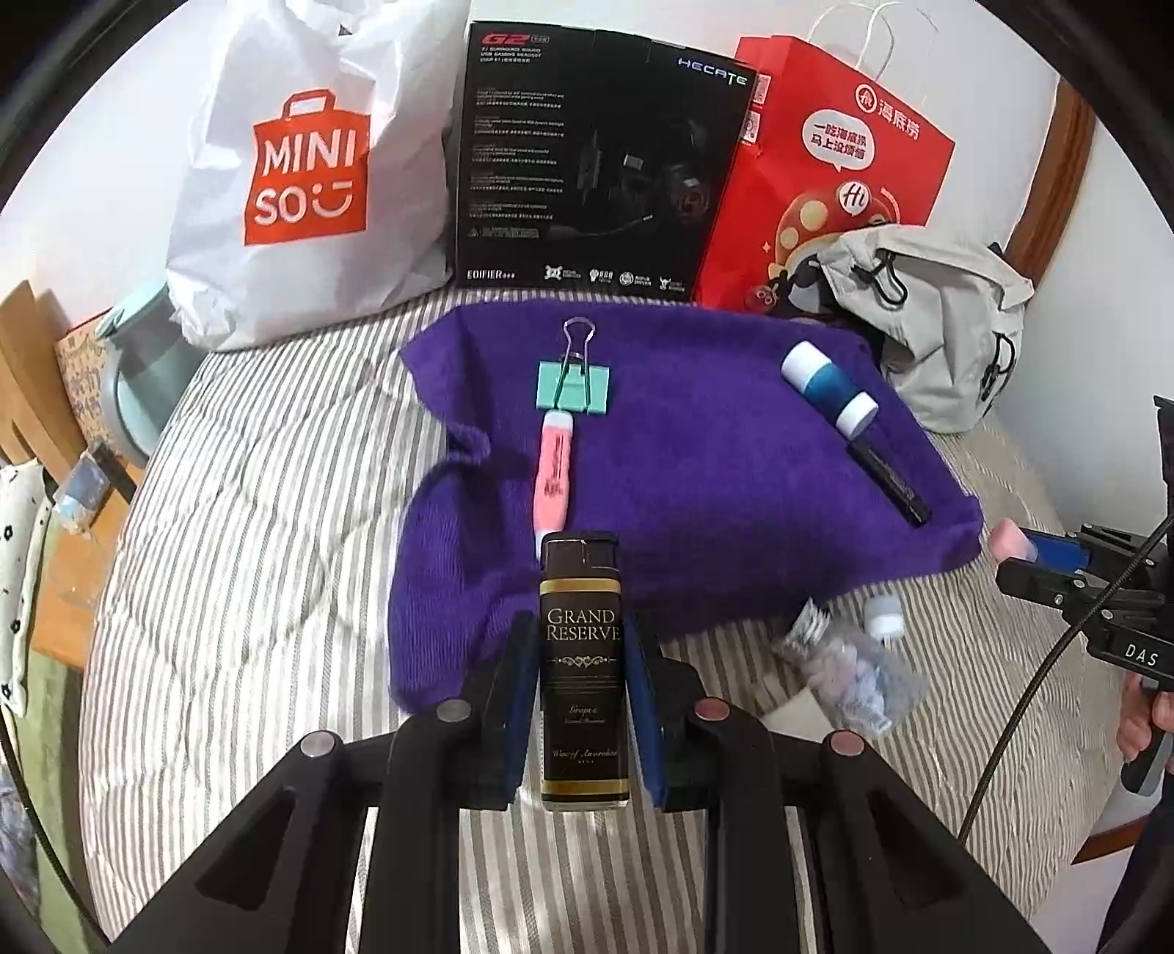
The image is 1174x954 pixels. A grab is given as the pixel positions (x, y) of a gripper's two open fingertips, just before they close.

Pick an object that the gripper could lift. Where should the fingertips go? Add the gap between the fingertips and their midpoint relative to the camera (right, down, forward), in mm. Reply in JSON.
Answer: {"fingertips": [[819, 741], [868, 624]], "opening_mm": 71, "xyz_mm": [127, 81, 176]}

